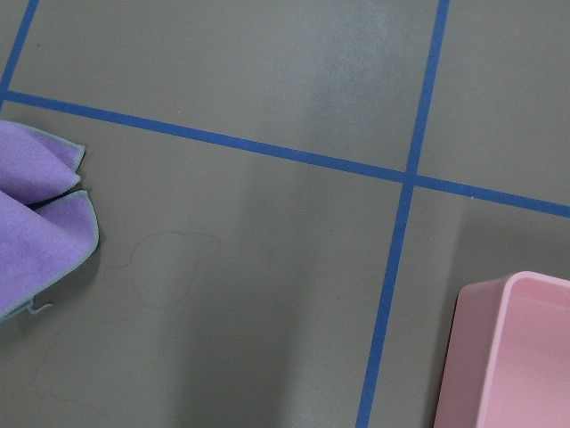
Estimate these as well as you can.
The camera sees the point at 205,74 at a depth of 39.5 cm.
The image puts the point at 457,362 at a depth of 31.2 cm.
From the viewpoint of this photo, the point at 284,20 is 39.9 cm away.
Along the camera's viewing axis, the point at 234,24 is 40.1 cm out.
Measured from the camera, the point at 399,397 is 34.4 cm away.
The point at 164,309 sits 36.4 cm from the camera.
The estimated depth of the point at 36,341 from the camera is 36.6 cm.
